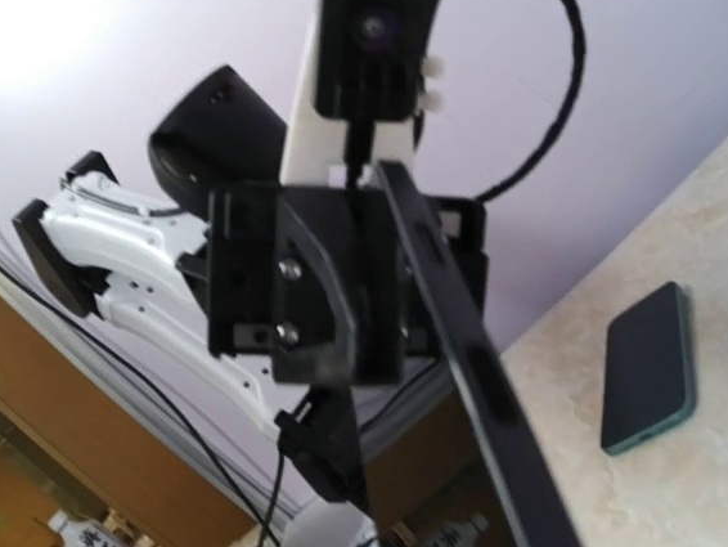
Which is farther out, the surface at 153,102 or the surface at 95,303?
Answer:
surface at 153,102
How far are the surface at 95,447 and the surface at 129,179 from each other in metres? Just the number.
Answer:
1.142
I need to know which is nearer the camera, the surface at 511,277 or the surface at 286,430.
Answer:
surface at 286,430
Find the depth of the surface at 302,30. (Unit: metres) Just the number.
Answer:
0.641
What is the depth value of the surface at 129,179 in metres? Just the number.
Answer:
0.719
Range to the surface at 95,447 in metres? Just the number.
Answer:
1.612
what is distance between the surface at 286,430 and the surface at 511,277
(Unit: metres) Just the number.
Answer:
0.332
